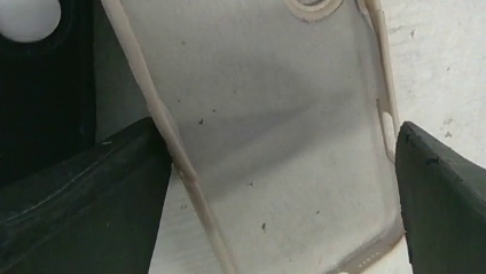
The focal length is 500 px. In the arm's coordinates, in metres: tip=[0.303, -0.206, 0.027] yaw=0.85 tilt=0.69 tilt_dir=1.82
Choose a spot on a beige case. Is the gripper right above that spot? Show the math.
Beige case: at (256, 47)
Going straight down, the gripper lands at: (260, 110)
Offset right in the picture ≈ -0.001 m
Offset up in the picture ≈ 0.021 m
Picture right, in the arm's axes = (cos(yaw), sin(yaw)) = (cos(0.85), sin(0.85)) = (0.660, 0.751)
Picture up, in the arm's axes = (-sin(yaw), cos(yaw)) = (-0.751, 0.660)
Move = offset right × picture right + offset up × picture up = -0.001 × (0.660, 0.751) + 0.021 × (-0.751, 0.660) = (-0.016, 0.013) m
New position = tip + move = (0.303, -0.206) + (-0.016, 0.013) = (0.287, -0.193) m
Length of the move = √((-0.016)² + 0.013²) = 0.021 m
Lined up (within 0.02 m)? 0.021 ≥ 0.02, so no
